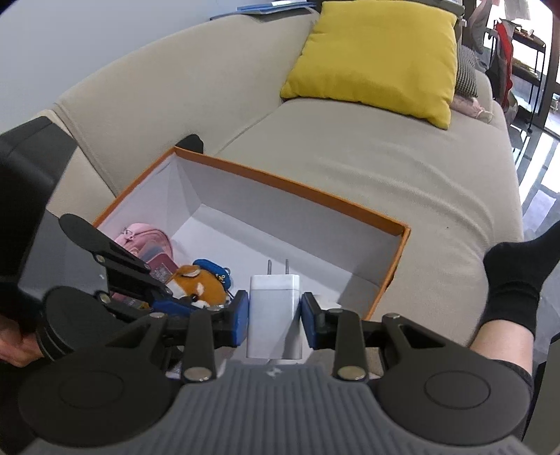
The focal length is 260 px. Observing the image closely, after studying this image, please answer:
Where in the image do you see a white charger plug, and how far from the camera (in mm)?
[275,315], 141 mm

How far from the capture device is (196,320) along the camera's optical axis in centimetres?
8.8

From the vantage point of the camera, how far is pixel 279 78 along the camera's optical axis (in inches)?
25.25

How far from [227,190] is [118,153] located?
0.872 ft

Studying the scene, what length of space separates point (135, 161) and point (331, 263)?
15.55 inches

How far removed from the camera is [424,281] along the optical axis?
28.5 cm

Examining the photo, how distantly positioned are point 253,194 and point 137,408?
0.262 metres

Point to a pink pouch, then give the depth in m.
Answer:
(147, 241), 0.291 m

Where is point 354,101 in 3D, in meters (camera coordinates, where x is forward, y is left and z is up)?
(0.556, -0.186, 0.327)

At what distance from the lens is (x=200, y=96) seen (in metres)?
0.497

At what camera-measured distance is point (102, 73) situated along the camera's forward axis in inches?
14.34

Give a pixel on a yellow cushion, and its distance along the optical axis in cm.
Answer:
[374,56], 50.4 cm

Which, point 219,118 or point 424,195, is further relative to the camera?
point 219,118

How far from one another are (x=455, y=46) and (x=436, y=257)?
0.603 m

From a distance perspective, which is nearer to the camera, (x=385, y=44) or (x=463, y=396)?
(x=463, y=396)

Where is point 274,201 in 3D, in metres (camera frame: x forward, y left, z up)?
(0.275, 0.003, 0.037)

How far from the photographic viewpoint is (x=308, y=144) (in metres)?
0.488

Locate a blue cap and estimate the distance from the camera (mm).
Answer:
(213,268), 271 mm

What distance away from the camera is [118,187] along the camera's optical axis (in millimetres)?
419

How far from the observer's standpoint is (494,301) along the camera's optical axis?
0.241 m

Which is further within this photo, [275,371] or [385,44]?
[385,44]
